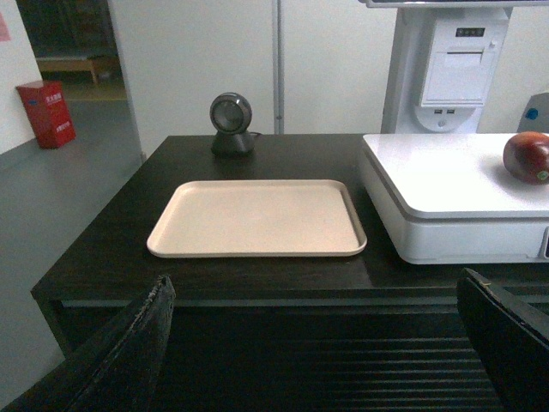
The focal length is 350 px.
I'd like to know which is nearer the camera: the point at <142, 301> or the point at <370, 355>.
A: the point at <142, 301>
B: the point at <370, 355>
A: the point at <142, 301>

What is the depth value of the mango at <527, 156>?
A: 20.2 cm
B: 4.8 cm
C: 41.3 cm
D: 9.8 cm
C: 41.3 cm

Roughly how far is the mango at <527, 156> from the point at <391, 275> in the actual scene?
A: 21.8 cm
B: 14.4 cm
A: 21.8 cm

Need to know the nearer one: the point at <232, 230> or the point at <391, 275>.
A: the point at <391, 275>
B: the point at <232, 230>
A: the point at <391, 275>

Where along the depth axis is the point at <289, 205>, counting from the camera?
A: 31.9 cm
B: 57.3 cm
B: 57.3 cm

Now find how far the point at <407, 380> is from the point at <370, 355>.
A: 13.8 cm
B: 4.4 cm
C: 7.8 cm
C: 7.8 cm

